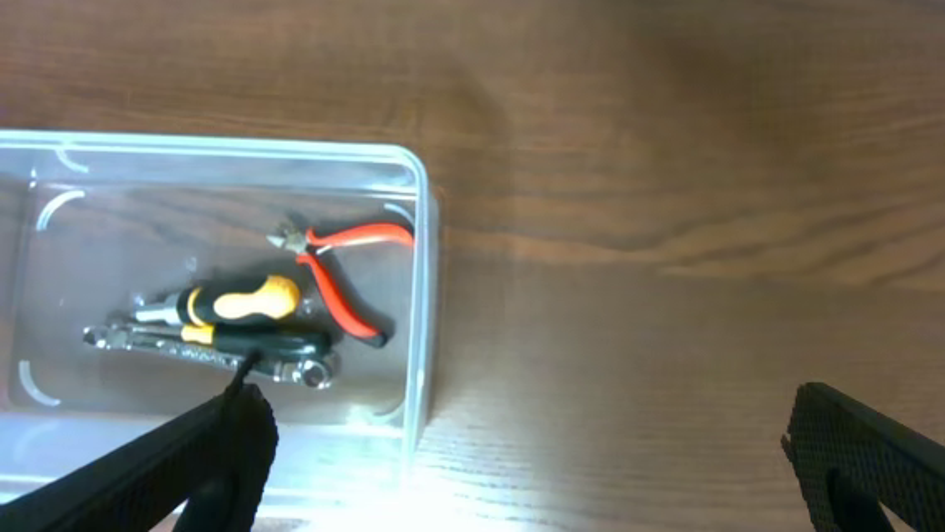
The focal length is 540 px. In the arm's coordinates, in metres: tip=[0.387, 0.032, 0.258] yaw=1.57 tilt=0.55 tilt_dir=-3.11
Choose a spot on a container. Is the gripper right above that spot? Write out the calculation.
Container: at (141, 215)
Going straight down, the gripper lands at: (535, 332)
Error right in the picture ≈ -0.278 m
Error up in the picture ≈ 0.077 m
Picture right, in the arm's axes = (cos(yaw), sin(yaw)) = (cos(1.57), sin(1.57)) = (0.001, 1.000)
Picture up, in the arm's axes = (-sin(yaw), cos(yaw)) = (-1.000, 0.001)
Move = error right · picture right + error up · picture up = -0.278 · (0.001, 1.000) + 0.077 · (-1.000, 0.001) = (-0.077, -0.278) m
Target = tip + move = (0.387, 0.032) + (-0.077, -0.278) = (0.310, -0.246) m
Distance to move = √((-0.077)² + (-0.278)²) = 0.288 m
Lined up (within 0.02 m)? 0.288 ≥ 0.02, so no
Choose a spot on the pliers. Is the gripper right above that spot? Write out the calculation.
Pliers: at (296, 240)
Going straight down, the gripper lands at: (535, 332)
Error right in the picture ≈ -0.165 m
Error up in the picture ≈ 0.061 m
Picture right, in the arm's axes = (cos(yaw), sin(yaw)) = (cos(1.57), sin(1.57)) = (0.001, 1.000)
Picture up, in the arm's axes = (-sin(yaw), cos(yaw)) = (-1.000, 0.001)
Move = error right · picture right + error up · picture up = -0.165 · (0.001, 1.000) + 0.061 · (-1.000, 0.001) = (-0.061, -0.165) m
Target = tip + move = (0.387, 0.032) + (-0.061, -0.165) = (0.326, -0.133) m
Distance to move = √((-0.061)² + (-0.165)²) = 0.176 m
Lined up (within 0.02 m)? 0.176 ≥ 0.02, so no
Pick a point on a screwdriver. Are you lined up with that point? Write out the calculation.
Screwdriver: at (253, 300)
Going straight down, the gripper lands at: (535, 332)
Error right in the picture ≈ -0.180 m
Error up in the picture ≈ 0.020 m
Picture right, in the arm's axes = (cos(yaw), sin(yaw)) = (cos(1.57), sin(1.57)) = (0.001, 1.000)
Picture up, in the arm's axes = (-sin(yaw), cos(yaw)) = (-1.000, 0.001)
Move = error right · picture right + error up · picture up = -0.180 · (0.001, 1.000) + 0.020 · (-1.000, 0.001) = (-0.020, -0.180) m
Target = tip + move = (0.387, 0.032) + (-0.020, -0.180) = (0.367, -0.148) m
Distance to move = √((-0.020)² + (-0.180)²) = 0.181 m
Lined up (within 0.02 m)? 0.181 ≥ 0.02, so no
